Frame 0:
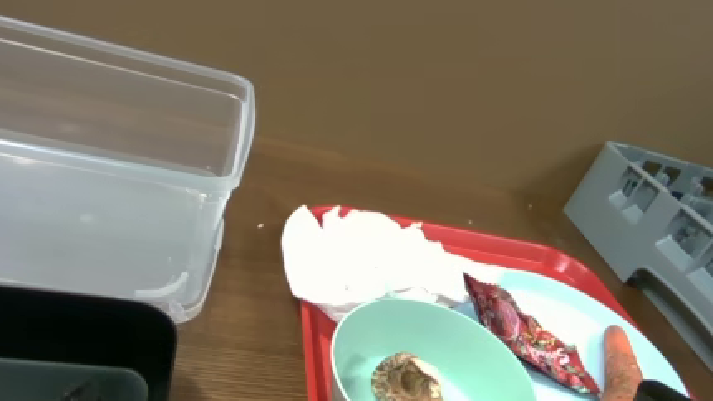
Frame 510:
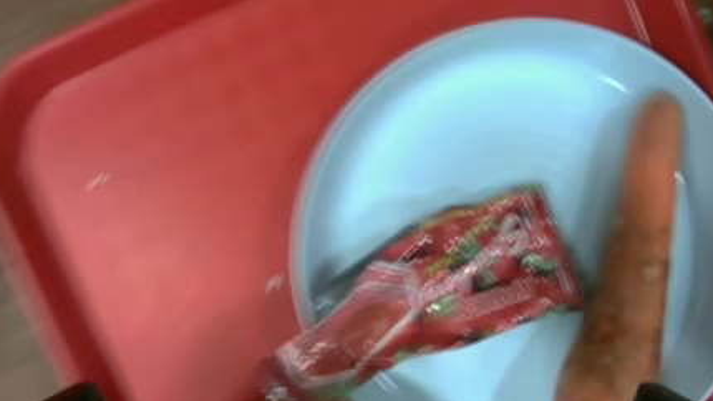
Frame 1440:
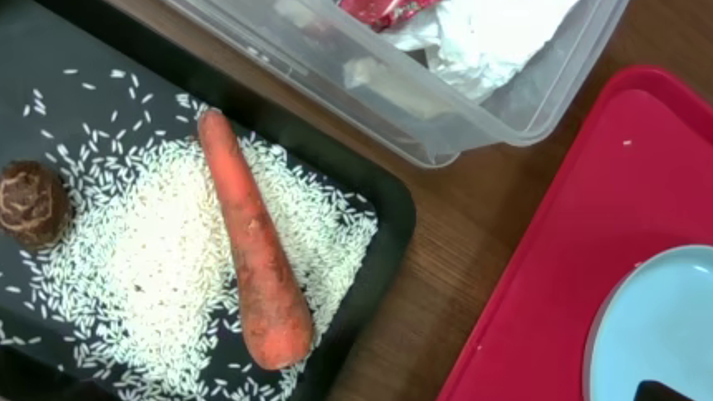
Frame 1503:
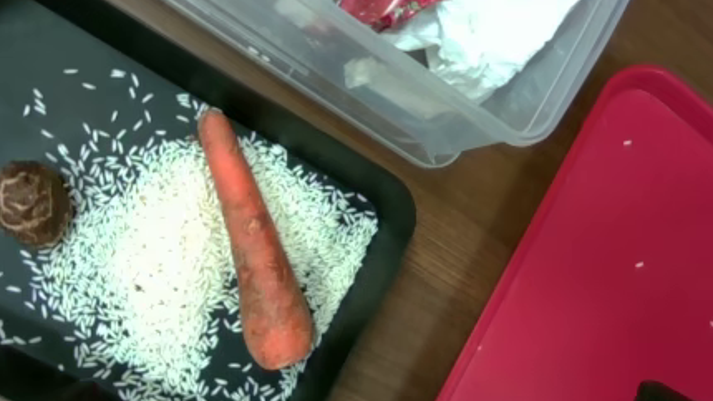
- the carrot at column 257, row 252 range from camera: 285 mm.
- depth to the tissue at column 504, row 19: 307 mm.
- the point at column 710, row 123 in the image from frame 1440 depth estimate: 399 mm.
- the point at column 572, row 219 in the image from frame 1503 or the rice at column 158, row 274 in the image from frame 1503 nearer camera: The rice at column 158, row 274 in the image from frame 1503.
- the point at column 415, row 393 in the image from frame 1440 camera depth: 333 mm.
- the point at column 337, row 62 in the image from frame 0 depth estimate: 574 mm.
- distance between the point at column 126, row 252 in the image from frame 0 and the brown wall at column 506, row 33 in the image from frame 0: 444 mm.
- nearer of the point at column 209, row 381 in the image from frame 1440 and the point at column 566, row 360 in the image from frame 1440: The point at column 209, row 381 in the image from frame 1440.
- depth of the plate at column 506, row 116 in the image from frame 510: 228 mm.
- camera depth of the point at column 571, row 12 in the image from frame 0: 567 mm.
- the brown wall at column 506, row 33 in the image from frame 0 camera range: 573 mm.
